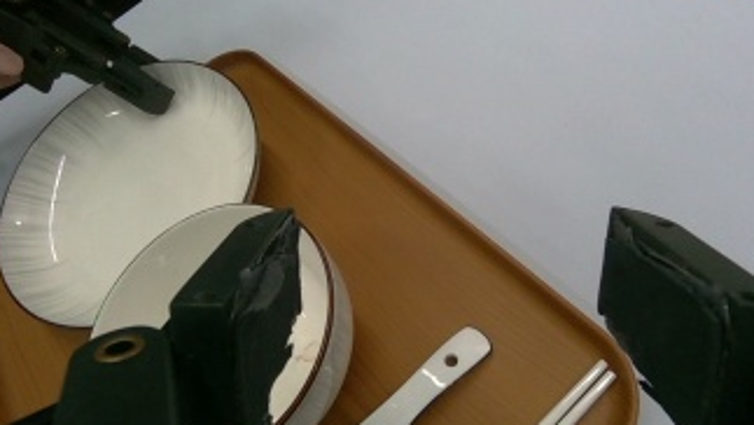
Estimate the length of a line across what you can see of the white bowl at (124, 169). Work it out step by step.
Real size ≈ 18.8 cm
Edges: (3, 275), (237, 89)
Apparent size = √((237 − 3)² + (275 − 89)²) = 299 px
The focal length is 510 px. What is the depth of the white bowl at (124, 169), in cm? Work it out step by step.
Depth = focal length × real size ÷ apparent size = 510 × 18.8 ÷ 299 = 32.1 cm
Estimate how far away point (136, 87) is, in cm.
33.4
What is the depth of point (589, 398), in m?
0.209
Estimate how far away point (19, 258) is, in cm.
32.4
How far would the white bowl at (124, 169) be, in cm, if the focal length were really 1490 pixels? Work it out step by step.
Depth = focal length × real size ÷ apparent size = 1490 × 18.8 ÷ 299 = 93.7 cm
